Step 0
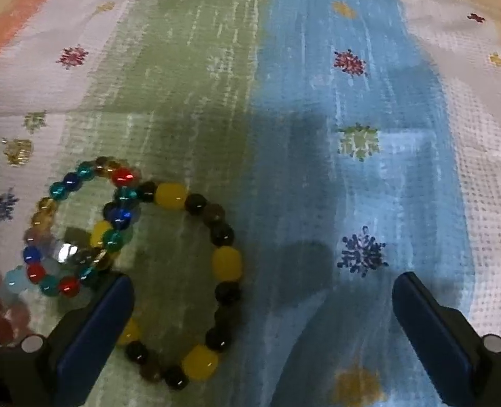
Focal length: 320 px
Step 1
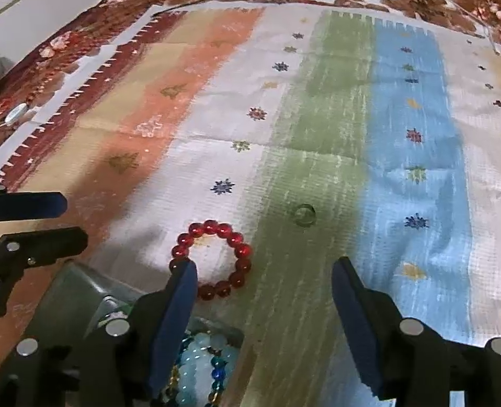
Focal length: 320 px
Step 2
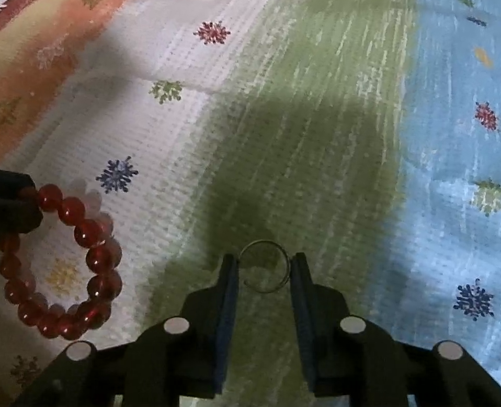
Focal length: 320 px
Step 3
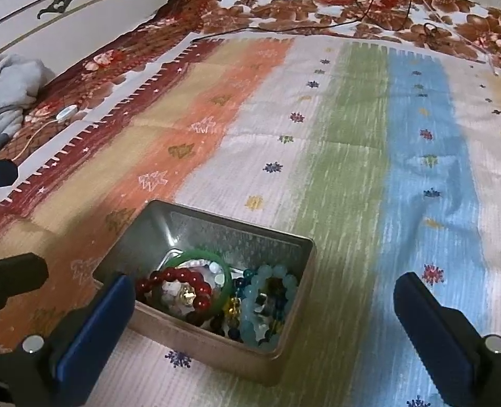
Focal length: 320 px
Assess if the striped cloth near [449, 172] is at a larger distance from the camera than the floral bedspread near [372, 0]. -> no
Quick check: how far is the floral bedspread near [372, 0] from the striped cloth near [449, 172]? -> 31.4 inches
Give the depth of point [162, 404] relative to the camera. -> 8.0 inches
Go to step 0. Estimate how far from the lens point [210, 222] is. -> 5.3 inches
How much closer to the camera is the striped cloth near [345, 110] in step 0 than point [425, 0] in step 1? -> 16.2 inches
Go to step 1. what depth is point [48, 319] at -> 7.3 inches
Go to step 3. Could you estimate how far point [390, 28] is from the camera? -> 27.9 inches
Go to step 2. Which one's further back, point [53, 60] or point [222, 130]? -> point [53, 60]
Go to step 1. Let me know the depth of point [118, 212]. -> 12.1 inches
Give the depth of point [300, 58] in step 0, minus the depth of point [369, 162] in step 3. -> -7.4 inches
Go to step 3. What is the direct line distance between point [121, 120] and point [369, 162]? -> 15.9 inches
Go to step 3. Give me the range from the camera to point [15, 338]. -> 9.2 inches
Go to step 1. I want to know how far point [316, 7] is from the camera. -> 22.1 inches
